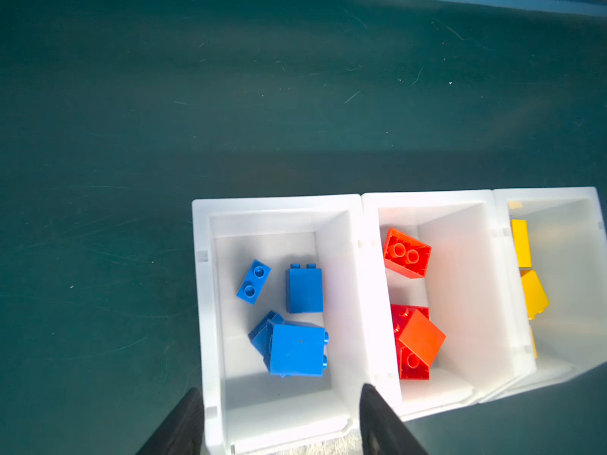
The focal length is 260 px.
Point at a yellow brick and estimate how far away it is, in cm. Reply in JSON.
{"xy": [521, 240], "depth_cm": 27.0}
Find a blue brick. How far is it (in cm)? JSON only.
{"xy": [298, 342], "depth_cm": 18.0}
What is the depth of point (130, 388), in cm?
21.4
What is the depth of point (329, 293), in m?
0.232
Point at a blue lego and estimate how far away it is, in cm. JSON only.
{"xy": [303, 280], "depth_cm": 23.5}
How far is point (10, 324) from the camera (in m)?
0.203
